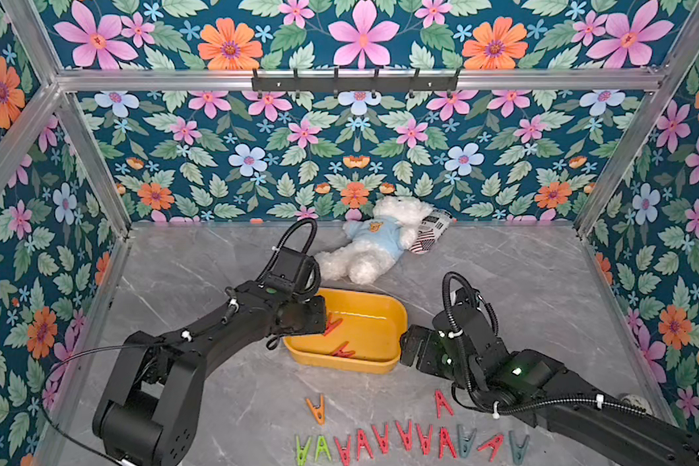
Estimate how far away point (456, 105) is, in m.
1.017
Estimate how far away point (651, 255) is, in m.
1.022
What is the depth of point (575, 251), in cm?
117.7
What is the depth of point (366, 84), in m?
0.941
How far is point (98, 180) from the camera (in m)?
1.131
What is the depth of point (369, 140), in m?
1.078
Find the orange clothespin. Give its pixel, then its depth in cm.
(317, 409), 90.9 cm
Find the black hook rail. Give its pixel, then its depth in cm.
(297, 84), 94.1 cm
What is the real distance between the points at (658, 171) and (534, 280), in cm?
33.0
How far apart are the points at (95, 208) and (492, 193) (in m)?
0.966
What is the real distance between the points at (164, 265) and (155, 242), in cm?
9.2
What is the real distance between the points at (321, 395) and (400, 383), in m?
0.159
